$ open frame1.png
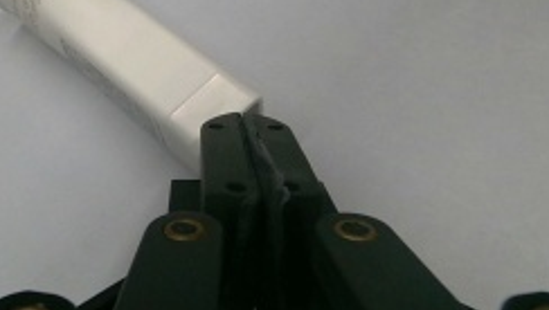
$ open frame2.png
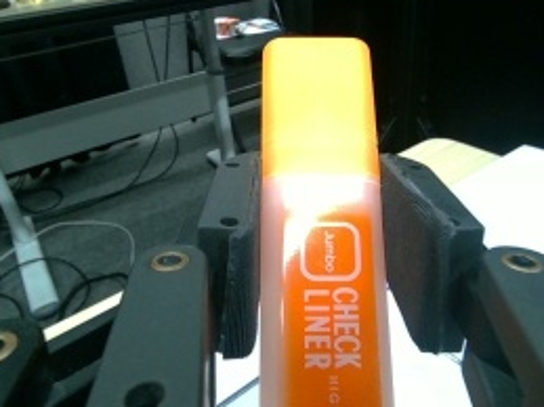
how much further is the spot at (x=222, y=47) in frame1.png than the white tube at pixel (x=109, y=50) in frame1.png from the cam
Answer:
~0.027m.
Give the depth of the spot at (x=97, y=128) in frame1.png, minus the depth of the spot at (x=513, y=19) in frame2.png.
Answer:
-0.822m.
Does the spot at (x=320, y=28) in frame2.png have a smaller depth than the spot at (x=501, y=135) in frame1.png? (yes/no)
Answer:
No.
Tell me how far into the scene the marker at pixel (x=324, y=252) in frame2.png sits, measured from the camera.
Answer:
~0.088m.
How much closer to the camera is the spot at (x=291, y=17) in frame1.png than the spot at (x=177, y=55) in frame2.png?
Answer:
1.841m.
